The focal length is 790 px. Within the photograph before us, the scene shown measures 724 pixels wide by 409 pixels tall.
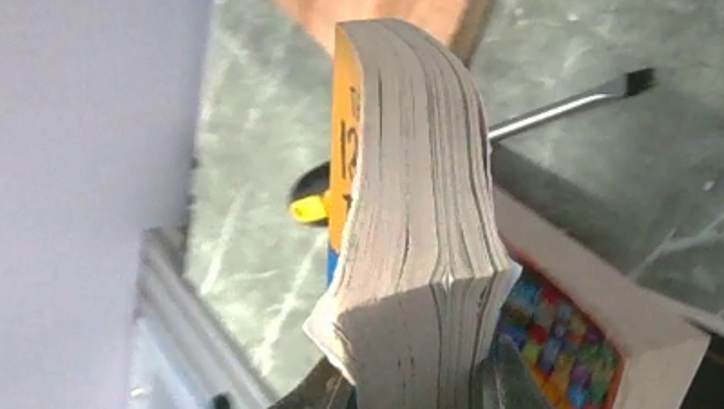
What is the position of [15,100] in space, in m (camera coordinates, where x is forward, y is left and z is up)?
(0.533, 0.217, 0.065)

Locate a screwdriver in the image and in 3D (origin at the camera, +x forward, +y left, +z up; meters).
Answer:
(549,107), at (0.279, -0.068, 0.035)

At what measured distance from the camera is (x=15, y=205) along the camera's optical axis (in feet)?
1.86

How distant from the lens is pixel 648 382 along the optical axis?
0.21 m

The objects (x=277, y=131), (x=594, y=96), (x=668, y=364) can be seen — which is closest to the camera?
(x=668, y=364)

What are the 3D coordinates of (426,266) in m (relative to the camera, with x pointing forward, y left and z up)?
(0.120, -0.010, -0.010)

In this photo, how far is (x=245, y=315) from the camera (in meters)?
0.51

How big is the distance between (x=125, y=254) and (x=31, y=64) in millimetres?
165

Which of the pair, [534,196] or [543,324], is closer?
[543,324]

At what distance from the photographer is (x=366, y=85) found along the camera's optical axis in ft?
0.47

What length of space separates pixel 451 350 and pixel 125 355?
0.60 meters

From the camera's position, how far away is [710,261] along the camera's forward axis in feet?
0.76

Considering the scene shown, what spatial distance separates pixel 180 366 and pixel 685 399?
0.44 meters

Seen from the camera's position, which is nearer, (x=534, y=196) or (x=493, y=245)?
(x=493, y=245)

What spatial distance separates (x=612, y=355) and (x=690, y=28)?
0.339ft

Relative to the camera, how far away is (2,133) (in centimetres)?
53.8

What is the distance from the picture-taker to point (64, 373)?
0.66 metres

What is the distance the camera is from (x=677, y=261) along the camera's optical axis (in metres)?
0.24
